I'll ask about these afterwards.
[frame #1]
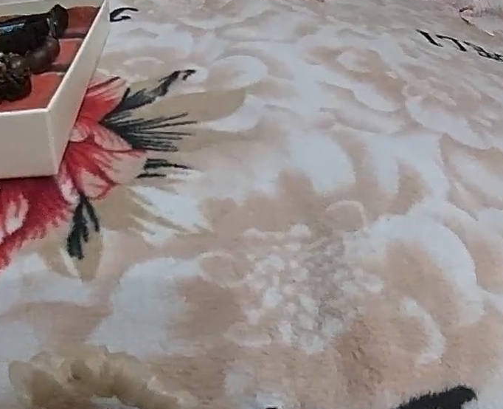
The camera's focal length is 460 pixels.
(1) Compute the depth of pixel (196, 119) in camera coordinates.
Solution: about 248 mm
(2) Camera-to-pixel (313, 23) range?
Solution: about 418 mm
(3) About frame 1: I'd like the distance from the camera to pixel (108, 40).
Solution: about 351 mm
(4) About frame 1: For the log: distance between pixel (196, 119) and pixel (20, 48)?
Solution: about 131 mm
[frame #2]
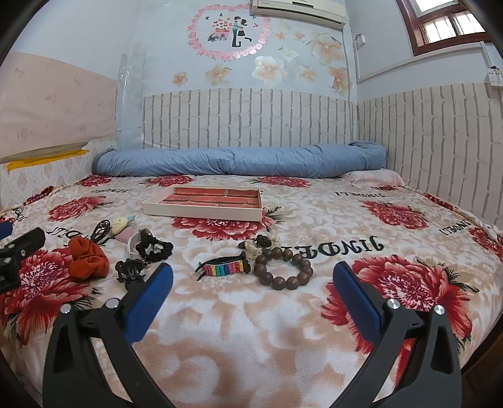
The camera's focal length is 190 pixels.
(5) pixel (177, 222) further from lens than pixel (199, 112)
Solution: no
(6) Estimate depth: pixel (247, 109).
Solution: about 1371 mm
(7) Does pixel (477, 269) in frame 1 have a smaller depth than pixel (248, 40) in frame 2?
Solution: yes
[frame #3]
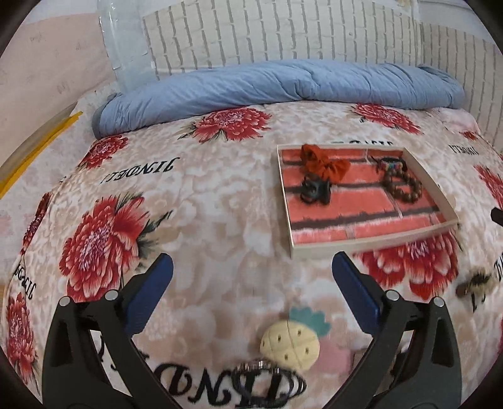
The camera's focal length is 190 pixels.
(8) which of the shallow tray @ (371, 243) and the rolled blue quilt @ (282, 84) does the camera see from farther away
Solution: the rolled blue quilt
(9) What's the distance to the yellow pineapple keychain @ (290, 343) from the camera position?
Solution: about 143 mm
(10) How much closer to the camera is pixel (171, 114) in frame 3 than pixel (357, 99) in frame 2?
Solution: 684 mm
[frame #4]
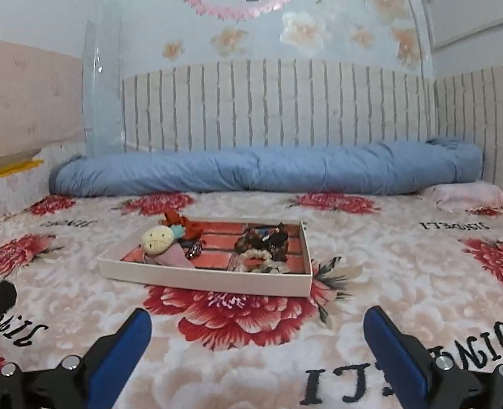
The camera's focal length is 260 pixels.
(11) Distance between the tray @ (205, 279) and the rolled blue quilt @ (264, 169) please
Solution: about 654 mm
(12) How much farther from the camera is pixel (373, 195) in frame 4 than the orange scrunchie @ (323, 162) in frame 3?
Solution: 561 mm
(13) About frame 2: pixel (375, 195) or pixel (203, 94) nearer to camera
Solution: pixel (375, 195)
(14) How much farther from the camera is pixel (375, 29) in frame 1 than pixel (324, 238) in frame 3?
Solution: 193 mm
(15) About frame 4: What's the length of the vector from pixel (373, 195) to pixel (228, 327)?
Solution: about 807 mm
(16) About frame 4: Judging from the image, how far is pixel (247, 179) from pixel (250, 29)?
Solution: about 902 mm
